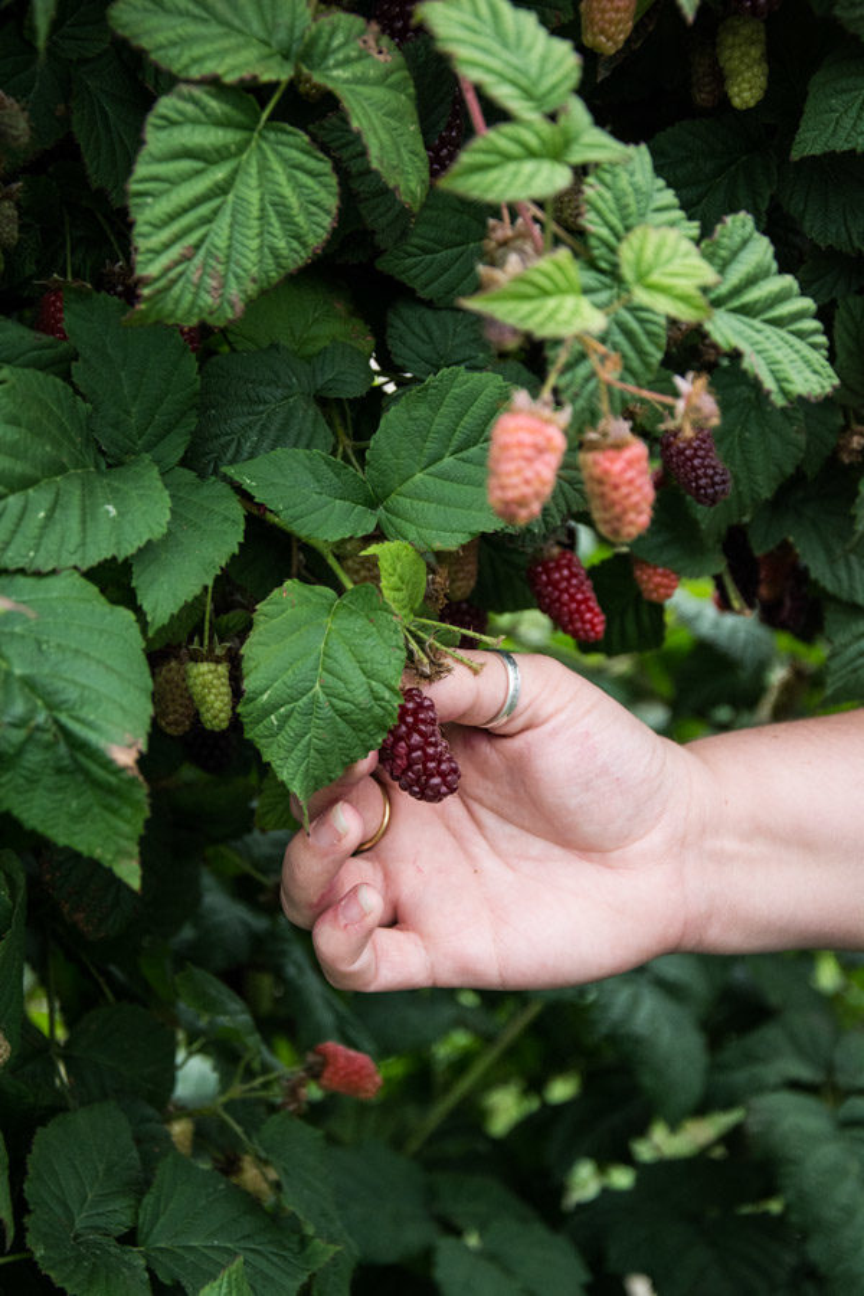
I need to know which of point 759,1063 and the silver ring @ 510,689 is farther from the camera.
point 759,1063

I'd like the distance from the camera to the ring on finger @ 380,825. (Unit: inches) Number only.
20.7

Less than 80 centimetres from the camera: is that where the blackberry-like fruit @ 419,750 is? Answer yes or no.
yes

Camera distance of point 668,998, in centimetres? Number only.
74.1

